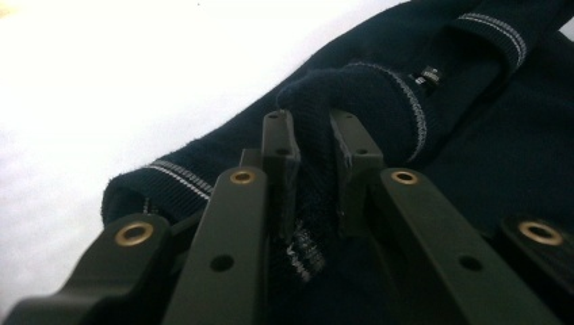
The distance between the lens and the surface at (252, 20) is 27.8 centimetres.
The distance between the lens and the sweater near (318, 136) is 10.8 centimetres.
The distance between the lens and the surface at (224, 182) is 7.9 centimetres.
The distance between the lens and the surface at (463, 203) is 17.9 centimetres.
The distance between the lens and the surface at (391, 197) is 7.3 centimetres.
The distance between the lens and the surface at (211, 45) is 25.6 centimetres.
